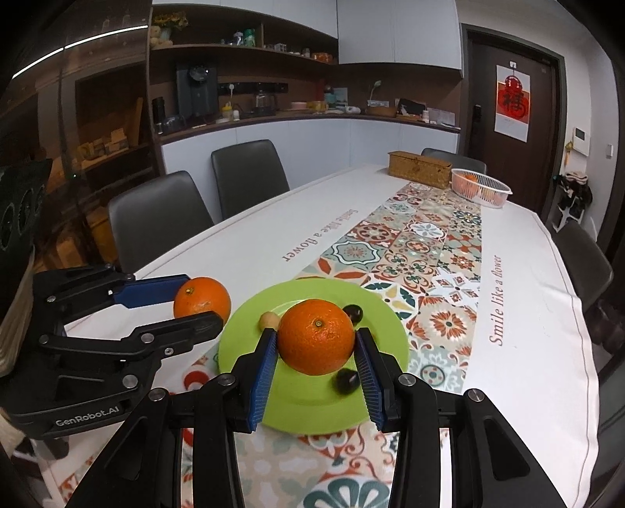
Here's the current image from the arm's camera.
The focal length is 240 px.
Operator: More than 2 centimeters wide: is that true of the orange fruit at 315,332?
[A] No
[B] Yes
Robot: [B] Yes
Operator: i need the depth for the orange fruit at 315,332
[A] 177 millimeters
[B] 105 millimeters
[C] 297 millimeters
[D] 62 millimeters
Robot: [B] 105 millimeters
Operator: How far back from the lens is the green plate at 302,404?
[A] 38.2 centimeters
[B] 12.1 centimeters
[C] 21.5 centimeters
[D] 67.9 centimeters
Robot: [C] 21.5 centimeters
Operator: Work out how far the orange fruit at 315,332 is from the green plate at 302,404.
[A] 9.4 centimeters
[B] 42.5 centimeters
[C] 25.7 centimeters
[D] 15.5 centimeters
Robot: [D] 15.5 centimeters
